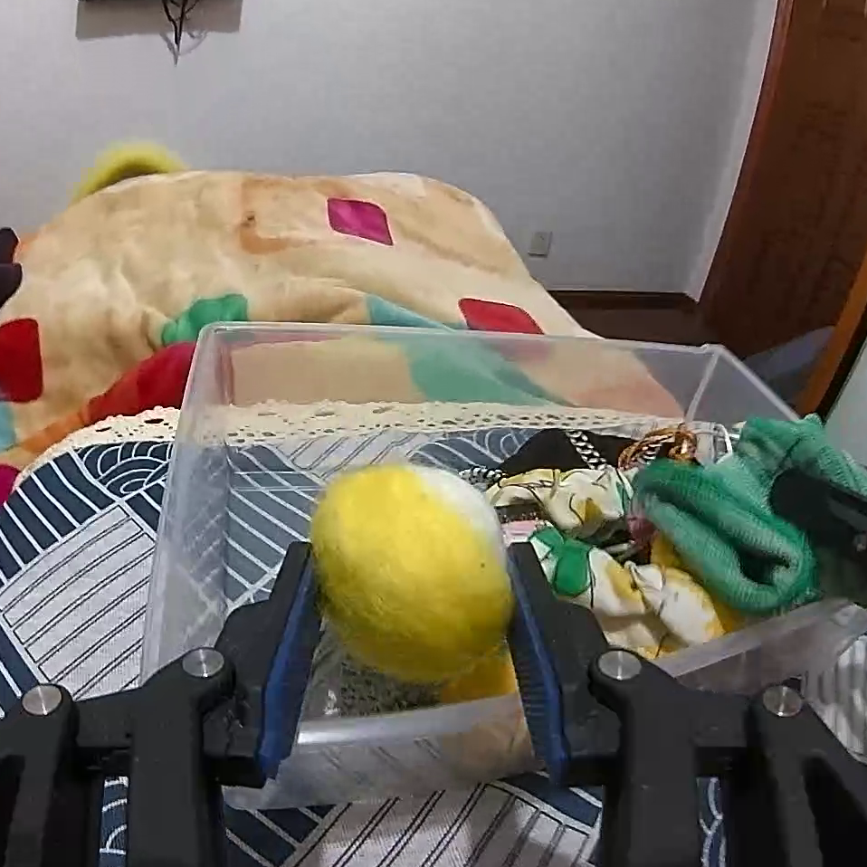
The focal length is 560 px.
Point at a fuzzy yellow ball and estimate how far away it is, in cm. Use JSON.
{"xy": [411, 571], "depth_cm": 10.5}
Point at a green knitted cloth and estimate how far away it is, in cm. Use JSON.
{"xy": [753, 559], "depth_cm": 12.6}
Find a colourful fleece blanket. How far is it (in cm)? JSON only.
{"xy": [119, 290], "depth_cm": 51.7}
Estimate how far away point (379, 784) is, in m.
0.122
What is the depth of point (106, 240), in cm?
56.1
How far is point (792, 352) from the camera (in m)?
1.460
